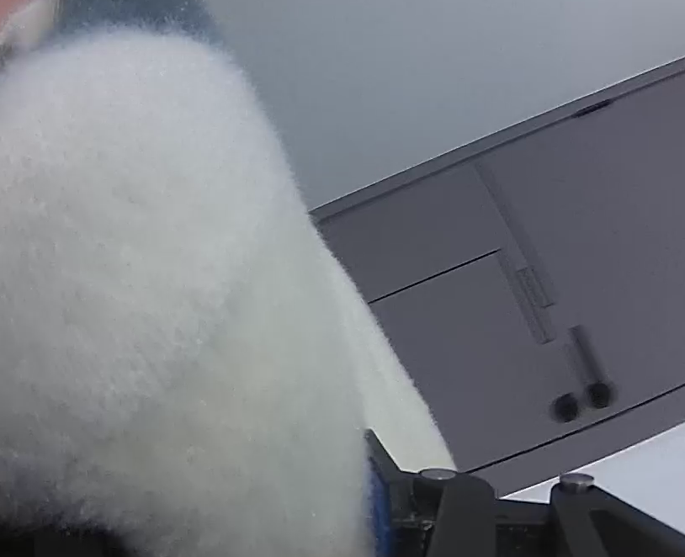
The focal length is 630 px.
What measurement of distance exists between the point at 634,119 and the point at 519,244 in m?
0.512

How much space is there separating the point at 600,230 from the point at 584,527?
4.422ft

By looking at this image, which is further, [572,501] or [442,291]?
[442,291]

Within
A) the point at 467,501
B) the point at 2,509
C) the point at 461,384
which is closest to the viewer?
the point at 2,509

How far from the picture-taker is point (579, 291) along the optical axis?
1.236 meters

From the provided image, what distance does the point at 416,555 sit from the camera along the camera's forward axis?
0.105 meters

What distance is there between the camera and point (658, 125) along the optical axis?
1.443 metres

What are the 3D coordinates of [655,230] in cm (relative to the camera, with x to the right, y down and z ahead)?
(67.6, -10.7, 124.4)

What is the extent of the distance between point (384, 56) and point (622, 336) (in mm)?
859

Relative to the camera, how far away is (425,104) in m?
1.589

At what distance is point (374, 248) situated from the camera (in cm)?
160.4

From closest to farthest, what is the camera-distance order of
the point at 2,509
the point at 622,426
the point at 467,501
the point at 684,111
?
the point at 2,509
the point at 467,501
the point at 622,426
the point at 684,111

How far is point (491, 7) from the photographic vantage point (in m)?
1.423

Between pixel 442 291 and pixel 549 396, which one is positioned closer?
pixel 549 396

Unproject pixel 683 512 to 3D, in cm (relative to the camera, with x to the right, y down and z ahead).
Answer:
(54.7, 35.8, 84.2)

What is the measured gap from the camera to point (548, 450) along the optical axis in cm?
103.6

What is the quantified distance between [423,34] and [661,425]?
3.369 feet

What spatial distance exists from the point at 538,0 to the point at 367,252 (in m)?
0.784

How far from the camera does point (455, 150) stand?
169.4 cm

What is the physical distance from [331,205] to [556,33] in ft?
2.579

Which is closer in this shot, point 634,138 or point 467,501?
point 467,501

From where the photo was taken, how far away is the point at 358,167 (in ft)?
5.558

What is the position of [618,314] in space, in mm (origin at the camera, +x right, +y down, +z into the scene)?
(543, 66, 1158)
